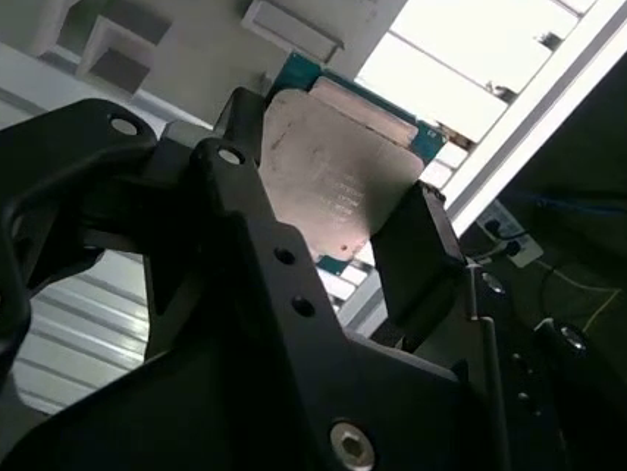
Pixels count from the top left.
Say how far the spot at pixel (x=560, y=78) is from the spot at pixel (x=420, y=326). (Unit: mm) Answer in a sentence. As the crow flies, the spot at pixel (x=560, y=78) to the spot at pixel (x=420, y=326) is 277mm.
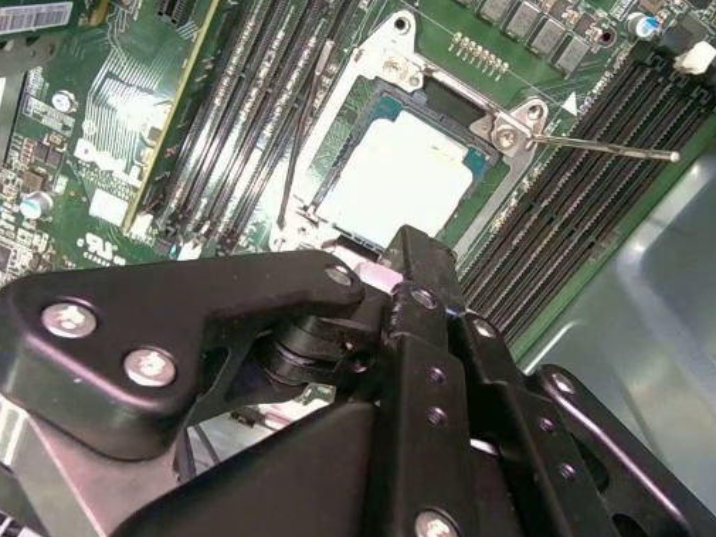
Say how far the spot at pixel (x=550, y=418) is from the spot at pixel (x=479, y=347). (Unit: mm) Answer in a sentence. As the crow flies, the spot at pixel (x=550, y=418) to the spot at pixel (x=479, y=347) is 26mm.
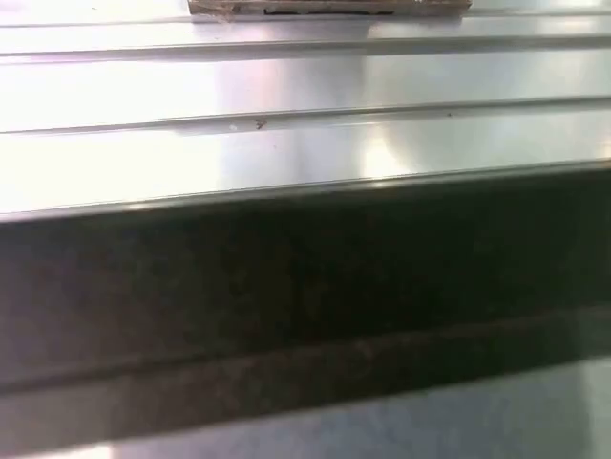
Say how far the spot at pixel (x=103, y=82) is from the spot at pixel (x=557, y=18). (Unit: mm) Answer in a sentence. As the crow flies, the spot at pixel (x=103, y=82) to the spot at pixel (x=557, y=18) is 268mm.
